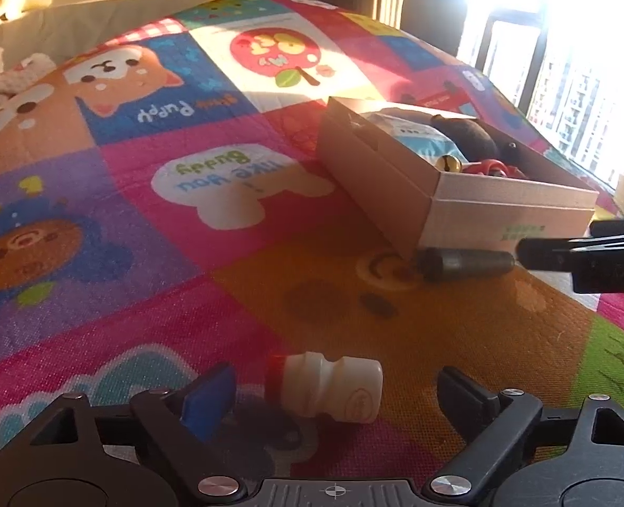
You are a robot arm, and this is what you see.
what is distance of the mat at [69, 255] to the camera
21.3 cm

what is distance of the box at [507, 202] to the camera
24.8 cm

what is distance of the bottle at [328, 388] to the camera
13.8 cm

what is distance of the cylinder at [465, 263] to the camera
23.9 cm

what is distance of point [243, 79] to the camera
45.5 cm

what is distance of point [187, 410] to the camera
10.3 cm

